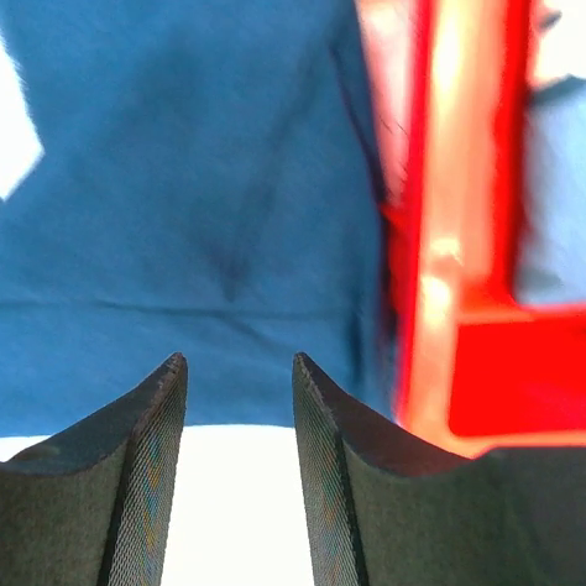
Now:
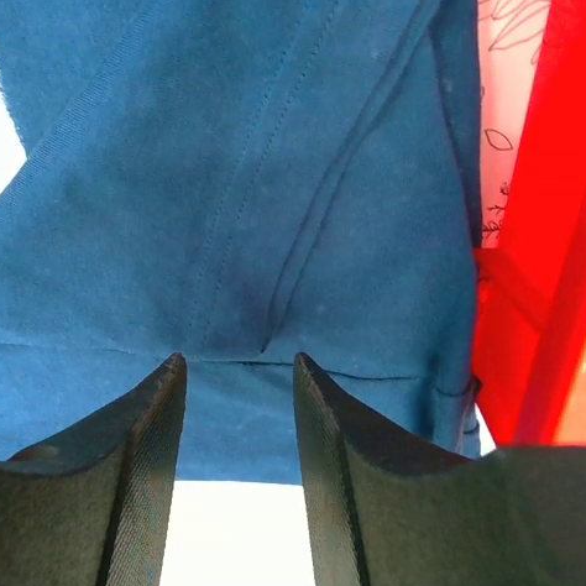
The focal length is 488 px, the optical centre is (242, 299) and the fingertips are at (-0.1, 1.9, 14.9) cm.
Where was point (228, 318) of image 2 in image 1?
[198, 272]
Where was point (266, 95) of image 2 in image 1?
[218, 94]
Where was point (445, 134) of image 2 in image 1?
[350, 121]
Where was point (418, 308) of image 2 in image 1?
[342, 253]
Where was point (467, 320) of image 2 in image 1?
[378, 261]
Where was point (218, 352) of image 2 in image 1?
[193, 303]
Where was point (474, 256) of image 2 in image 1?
[379, 211]
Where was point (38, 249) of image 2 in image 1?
[50, 221]
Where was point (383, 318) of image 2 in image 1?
[317, 263]
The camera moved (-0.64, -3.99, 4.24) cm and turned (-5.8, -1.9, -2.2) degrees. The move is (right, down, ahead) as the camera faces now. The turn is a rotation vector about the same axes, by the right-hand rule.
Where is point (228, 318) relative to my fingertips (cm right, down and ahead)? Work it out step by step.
Same point in image 1: (198, 272)
Lens distortion: small
Without the rotation = (198, 272) rotated by (5.8, 1.9, 2.2) degrees = (216, 221)
Shift in y = 221 - 318 = -97 px
Pixels from centre = 221 - 299 = -78 px
Depth = (focal length * move down - pixels from centre * move ahead) / shift = (488 * (-3.99) - (-78) * 4.24) / (-97) = (-1947.12 - (-330.72)) / (-97) = -1616.4 / (-97) = 16.7 cm
Right of the camera = (x - centre x) * depth / focal length = (228 - 242) * 16.7 / 488 = -0.5 cm
Down from the camera = (y - centre y) * depth / focal length = (318 - 299) * 16.7 / 488 = 0.7 cm
Offset = (right, down, depth) - fingertips = (-0.5, 0.7, 16.7) - (-0.1, 1.9, 14.9) = (-0.4, -1.2, 1.8) cm
Between the fingers? no
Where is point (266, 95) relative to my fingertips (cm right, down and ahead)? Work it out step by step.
Same point in image 1: (218, 94)
Lens distortion: small
Without the rotation = (218, 94) rotated by (5.8, 1.9, 2.2) degrees = (243, 33)
Shift in y = 33 - 95 = -62 px
Pixels from centre = 33 - 299 = -266 px
Depth = (focal length * move down - pixels from centre * move ahead) / shift = (488 * (-3.99) - (-266) * 4.24) / (-62) = (-1947.12 - (-1127.84)) / (-62) = -819.28 / (-62) = 13.2 cm
Right of the camera = (x - centre x) * depth / focal length = (266 - 242) * 13.2 / 488 = 0.6 cm
Down from the camera = (y - centre y) * depth / focal length = (95 - 299) * 13.2 / 488 = -5.5 cm
Offset = (right, down, depth) - fingertips = (0.6, -5.5, 13.2) - (-0.1, 1.9, 14.9) = (0.7, -7.4, -1.7) cm
Between the fingers? no
